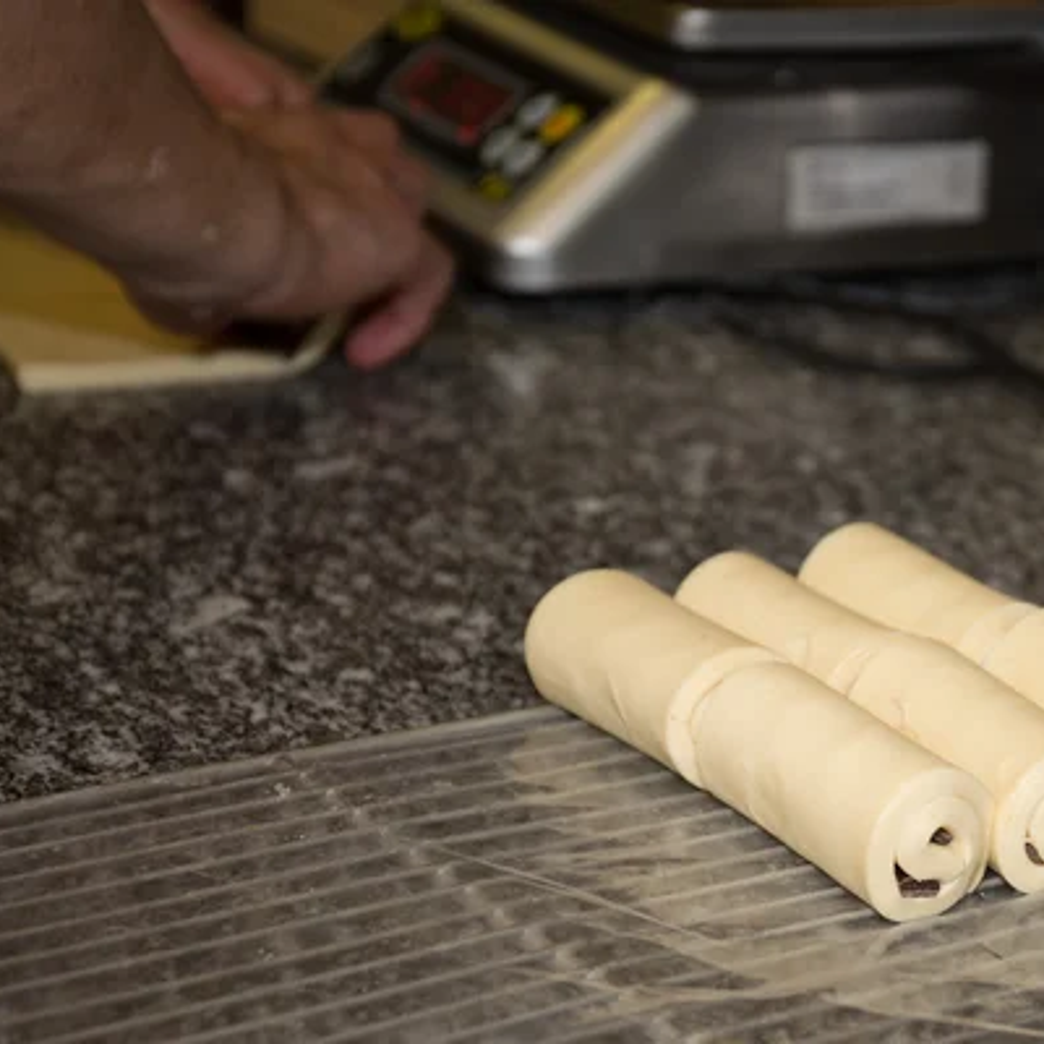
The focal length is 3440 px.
1. How far from the camera would you say the scale display at <455, 92> is, in m? Tell me briefly.
Estimated at 1.355 m.
2. How far from the camera would you say the white label at <886, 186> is, in m? Tell me briefly.
Estimated at 1.336 m.
3. How far from the camera would you say the spot at pixel <627, 886> is, in m? Tell me briefly.
Estimated at 0.939 m.
4. How far from the camera would you say the spot at pixel <249, 103> is, in m? Tell me briefly.
Estimated at 1.261 m.
